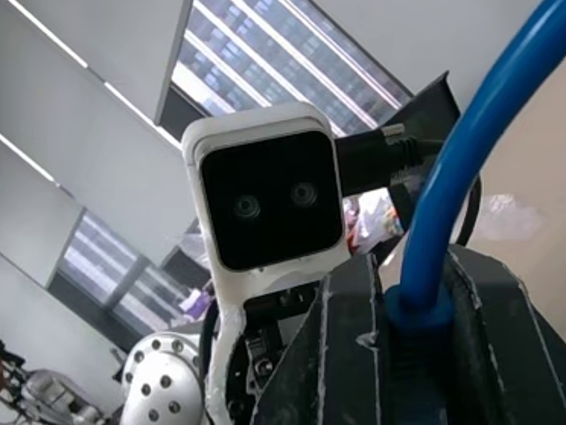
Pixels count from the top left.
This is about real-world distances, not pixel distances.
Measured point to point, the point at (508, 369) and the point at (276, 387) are 2.5 centimeters apart.
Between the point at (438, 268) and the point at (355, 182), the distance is 13.4 centimeters.
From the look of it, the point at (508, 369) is 6.2 centimeters from the camera.
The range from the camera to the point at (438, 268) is 7.4 centimeters.
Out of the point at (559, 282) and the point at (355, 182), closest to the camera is the point at (355, 182).
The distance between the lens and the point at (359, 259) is 8.4 centimeters.
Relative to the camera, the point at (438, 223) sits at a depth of 7.0 centimeters.
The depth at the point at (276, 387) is 6.7 centimeters.
